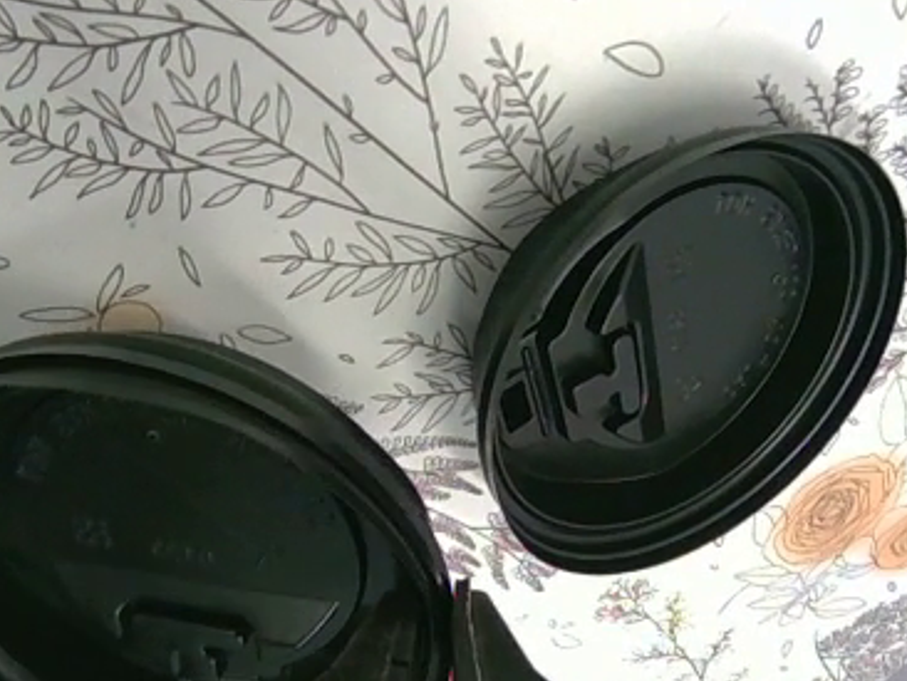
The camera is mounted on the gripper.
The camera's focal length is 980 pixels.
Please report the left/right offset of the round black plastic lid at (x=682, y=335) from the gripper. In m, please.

0.048 meters right

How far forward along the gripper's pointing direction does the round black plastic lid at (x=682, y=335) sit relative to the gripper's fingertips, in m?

About 0.064 meters

